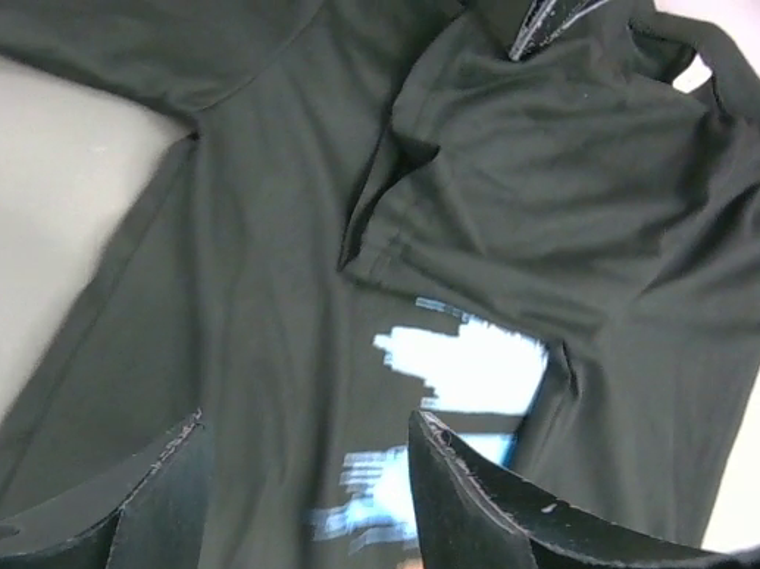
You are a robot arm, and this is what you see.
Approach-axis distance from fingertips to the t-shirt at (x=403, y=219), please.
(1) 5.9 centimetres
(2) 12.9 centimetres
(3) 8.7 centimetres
2
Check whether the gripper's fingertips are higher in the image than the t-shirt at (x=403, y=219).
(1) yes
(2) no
2
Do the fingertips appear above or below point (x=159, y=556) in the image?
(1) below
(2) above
2
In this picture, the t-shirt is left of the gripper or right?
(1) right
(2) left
1
